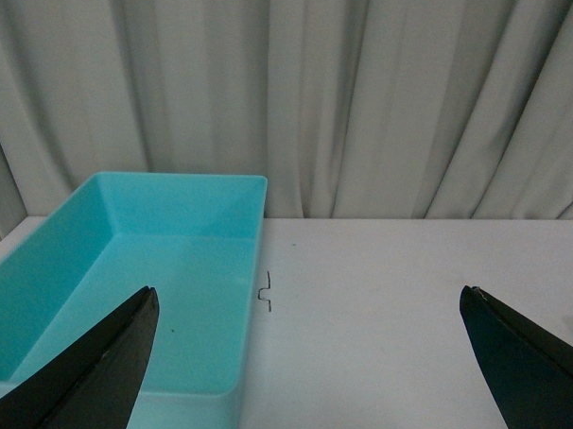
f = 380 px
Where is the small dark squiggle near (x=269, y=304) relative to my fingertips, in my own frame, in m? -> left by 0.009; down by 0.254; forward by 0.258
